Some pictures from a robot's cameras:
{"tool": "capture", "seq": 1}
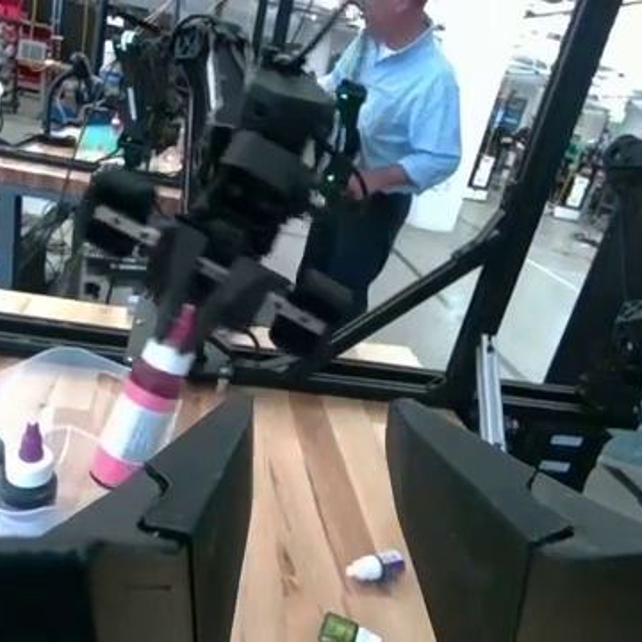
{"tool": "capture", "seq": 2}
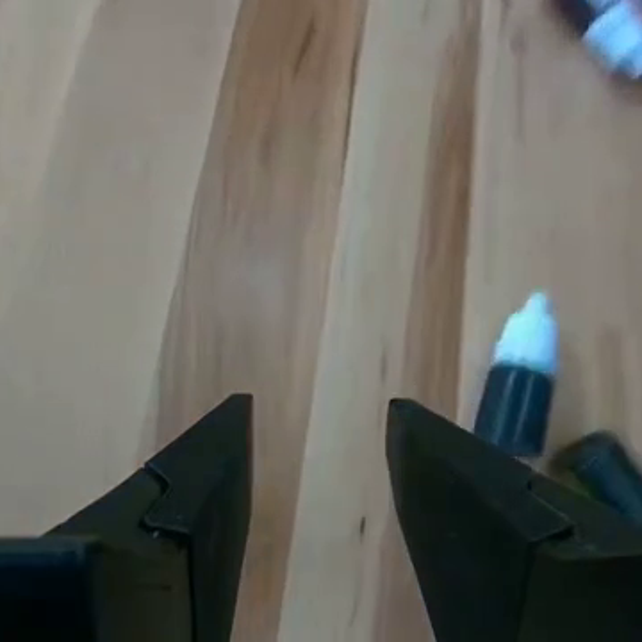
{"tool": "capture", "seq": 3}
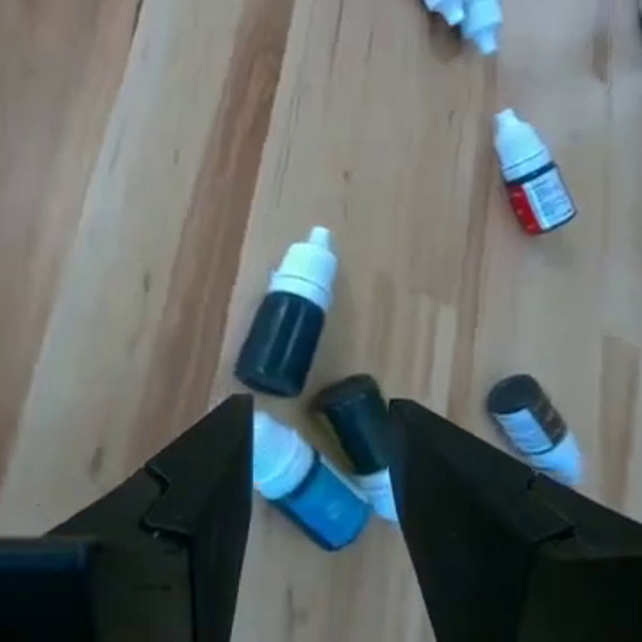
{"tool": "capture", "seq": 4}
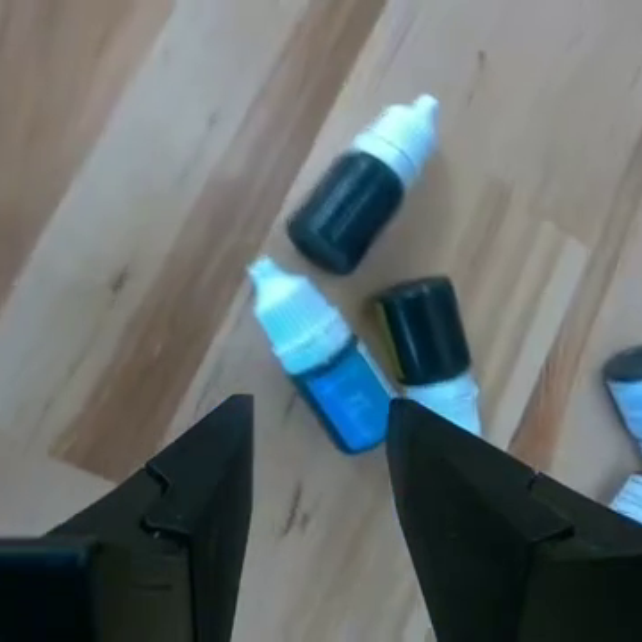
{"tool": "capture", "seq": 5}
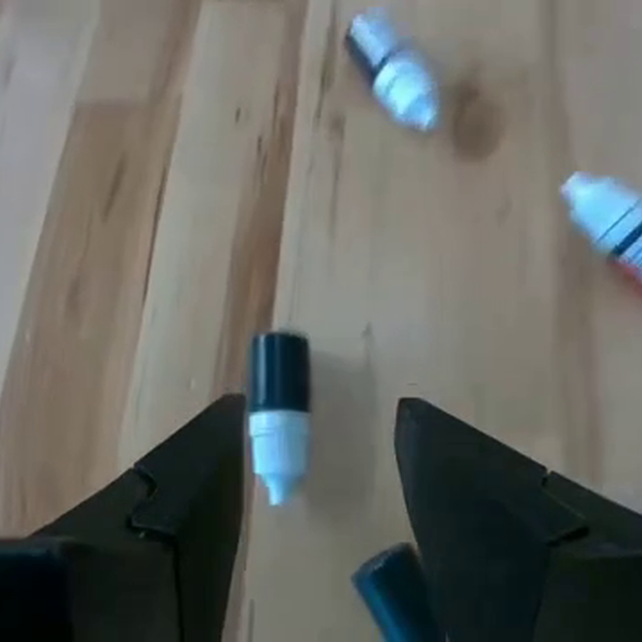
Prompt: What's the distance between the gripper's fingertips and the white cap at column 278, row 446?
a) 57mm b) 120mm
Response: a) 57mm

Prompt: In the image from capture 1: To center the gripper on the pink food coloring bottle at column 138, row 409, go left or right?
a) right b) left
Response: b) left

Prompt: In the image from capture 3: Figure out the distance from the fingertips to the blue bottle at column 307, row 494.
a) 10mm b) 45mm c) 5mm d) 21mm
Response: b) 45mm

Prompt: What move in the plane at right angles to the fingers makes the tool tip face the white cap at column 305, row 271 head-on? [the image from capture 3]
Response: Left: 3mm and up: 15mm.

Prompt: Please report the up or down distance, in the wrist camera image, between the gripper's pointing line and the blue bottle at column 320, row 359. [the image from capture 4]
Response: Up: 5mm.

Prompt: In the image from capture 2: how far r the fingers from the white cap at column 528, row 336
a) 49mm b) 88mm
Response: b) 88mm

